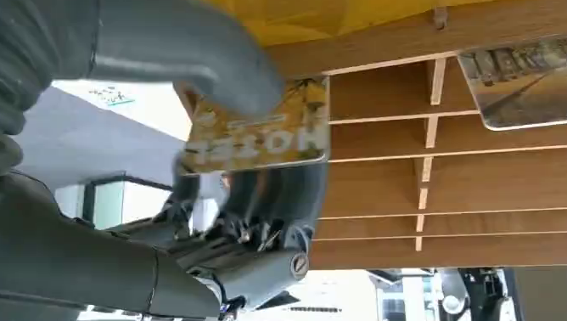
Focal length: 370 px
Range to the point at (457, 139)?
6.7 inches

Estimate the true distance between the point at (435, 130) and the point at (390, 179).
2.5 inches

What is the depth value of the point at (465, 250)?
9.5 inches

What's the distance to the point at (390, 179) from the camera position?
8.6 inches

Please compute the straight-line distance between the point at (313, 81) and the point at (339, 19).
1.0 inches

